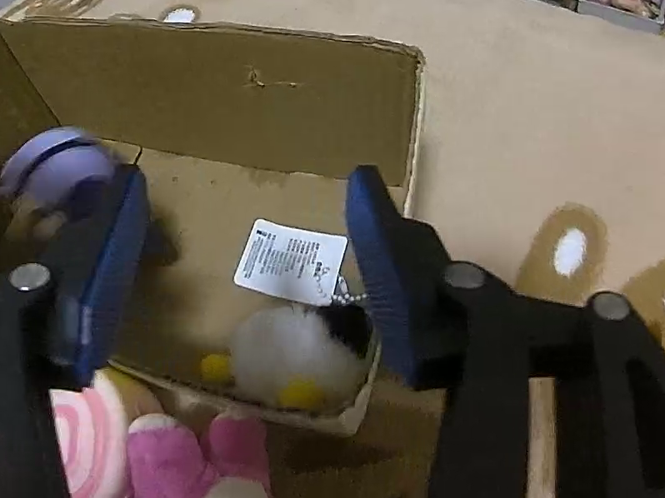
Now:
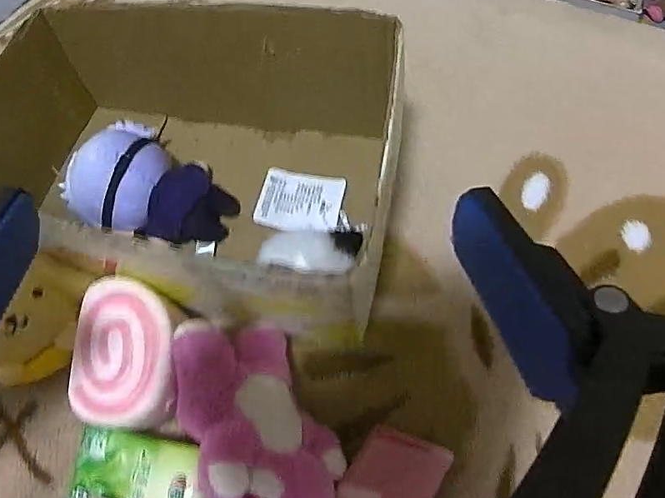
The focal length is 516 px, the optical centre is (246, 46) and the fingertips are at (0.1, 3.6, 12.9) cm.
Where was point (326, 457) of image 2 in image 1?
out of view
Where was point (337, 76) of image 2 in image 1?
[340, 112]
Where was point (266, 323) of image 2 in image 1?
[242, 410]
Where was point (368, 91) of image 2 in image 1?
[379, 130]
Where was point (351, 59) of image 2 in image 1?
[358, 94]
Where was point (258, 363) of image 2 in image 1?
[230, 462]
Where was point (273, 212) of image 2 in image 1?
[258, 273]
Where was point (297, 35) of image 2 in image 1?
[293, 65]
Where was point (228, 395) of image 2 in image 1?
out of view
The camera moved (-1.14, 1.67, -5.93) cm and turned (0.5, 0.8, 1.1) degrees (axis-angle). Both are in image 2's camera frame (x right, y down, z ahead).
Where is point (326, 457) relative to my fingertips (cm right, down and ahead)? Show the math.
Same point in image 1: out of view, so can't triangulate
Depth by eye ≈ 18.1 cm
Right of the camera ≈ 3.7 cm
Down from the camera ≈ 19.2 cm
From the fingertips = (right, down, depth) − fingertips = (3.7, 19.2, 18.1) − (0.1, 3.6, 12.9) = (3.6, 15.6, 5.2) cm
Would the fingertips close on that exact spot? no
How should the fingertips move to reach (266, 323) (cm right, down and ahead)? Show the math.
Same point in image 1: (242, 410)
Lens distortion: too large to triangulate
Depth by eye ≈ 24.1 cm
Right of the camera ≈ 1.1 cm
Down from the camera ≈ 14.5 cm
From the fingertips = (right, down, depth) − fingertips = (1.1, 14.5, 24.1) − (0.1, 3.6, 12.9) = (1.0, 10.9, 11.2) cm
Would the fingertips close on that exact spot? no
